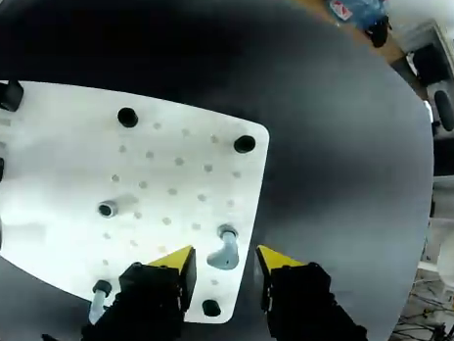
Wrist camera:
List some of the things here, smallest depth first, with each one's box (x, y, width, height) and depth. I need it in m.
1. yellow object: [147, 246, 48, 27]; 0.089 m
2. yellow object: [256, 245, 49, 29]; 0.093 m
3. grey plastic hook: [89, 280, 24, 44]; 0.105 m
4. grey plastic hook: [207, 225, 32, 45]; 0.107 m
5. small metal cylinder: [98, 200, 20, 19]; 0.112 m

